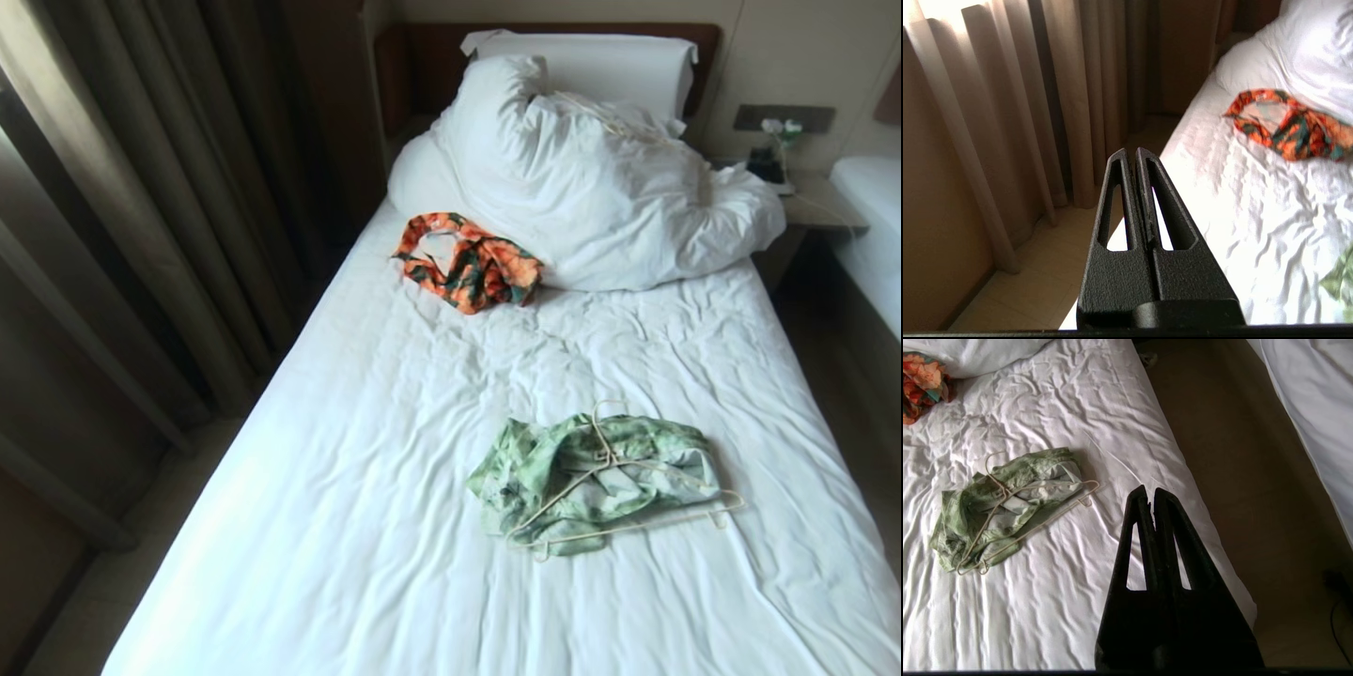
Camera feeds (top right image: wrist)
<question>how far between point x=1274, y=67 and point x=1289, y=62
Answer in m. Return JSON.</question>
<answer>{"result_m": 0.06}</answer>
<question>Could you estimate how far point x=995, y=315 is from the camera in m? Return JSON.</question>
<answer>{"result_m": 1.20}</answer>
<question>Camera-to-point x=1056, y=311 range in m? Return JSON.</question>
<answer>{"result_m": 1.23}</answer>
